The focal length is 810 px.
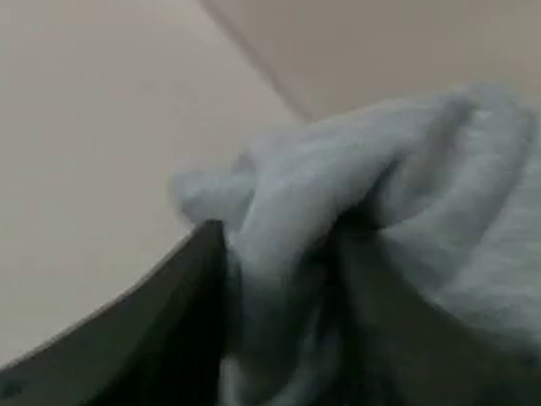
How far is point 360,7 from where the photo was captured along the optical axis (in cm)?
77.0

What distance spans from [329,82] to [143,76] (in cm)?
20.8

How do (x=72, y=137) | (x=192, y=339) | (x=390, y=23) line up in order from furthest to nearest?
(x=72, y=137), (x=390, y=23), (x=192, y=339)

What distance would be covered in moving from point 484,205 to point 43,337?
750 mm

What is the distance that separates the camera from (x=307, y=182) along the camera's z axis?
0.131 m

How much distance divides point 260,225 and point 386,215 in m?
0.021

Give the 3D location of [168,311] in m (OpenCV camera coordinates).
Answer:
(-0.012, 0.013, 0.101)

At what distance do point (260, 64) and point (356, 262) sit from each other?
844 millimetres

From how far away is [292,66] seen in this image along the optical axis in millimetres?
921

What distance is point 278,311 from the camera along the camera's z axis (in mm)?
133

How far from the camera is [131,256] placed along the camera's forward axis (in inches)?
34.45

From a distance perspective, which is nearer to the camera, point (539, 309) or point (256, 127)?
point (539, 309)

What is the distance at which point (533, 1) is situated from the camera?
642 millimetres

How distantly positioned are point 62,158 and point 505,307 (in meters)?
0.757

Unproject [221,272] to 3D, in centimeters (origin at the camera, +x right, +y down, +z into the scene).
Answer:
(-0.8, 1.1, 13.5)

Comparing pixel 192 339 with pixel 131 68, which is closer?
pixel 192 339

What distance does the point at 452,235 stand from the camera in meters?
0.129

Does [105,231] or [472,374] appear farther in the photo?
[105,231]

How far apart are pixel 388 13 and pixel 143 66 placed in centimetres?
28.8

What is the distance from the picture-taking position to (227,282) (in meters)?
0.135

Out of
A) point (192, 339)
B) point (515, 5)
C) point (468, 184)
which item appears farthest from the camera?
point (515, 5)

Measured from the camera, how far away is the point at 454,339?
89 millimetres

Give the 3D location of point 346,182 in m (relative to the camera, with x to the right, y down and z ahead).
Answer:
(0.012, -0.003, 0.131)
